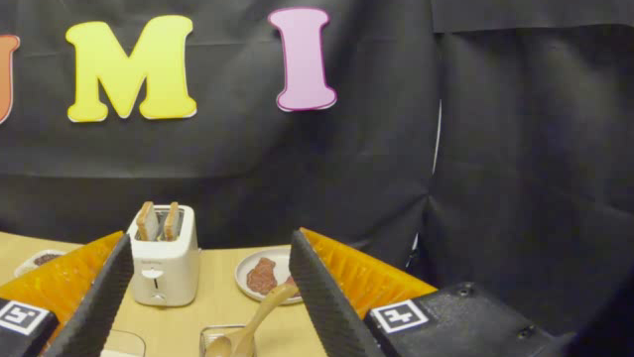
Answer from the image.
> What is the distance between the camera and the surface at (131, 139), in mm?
741 millimetres
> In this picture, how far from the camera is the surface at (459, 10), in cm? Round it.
81 centimetres
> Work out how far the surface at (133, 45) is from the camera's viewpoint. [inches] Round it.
26 inches
